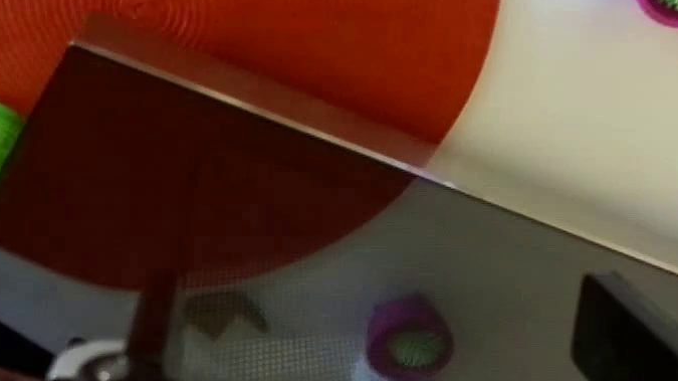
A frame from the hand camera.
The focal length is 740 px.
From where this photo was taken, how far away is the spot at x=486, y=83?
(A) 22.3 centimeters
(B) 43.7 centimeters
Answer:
B
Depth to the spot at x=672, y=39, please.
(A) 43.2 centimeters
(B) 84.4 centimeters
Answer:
A
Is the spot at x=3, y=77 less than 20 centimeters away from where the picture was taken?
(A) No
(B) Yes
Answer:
A
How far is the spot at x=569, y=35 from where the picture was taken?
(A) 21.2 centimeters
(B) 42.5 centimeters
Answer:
B
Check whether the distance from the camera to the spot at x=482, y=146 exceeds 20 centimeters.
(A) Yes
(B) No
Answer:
A
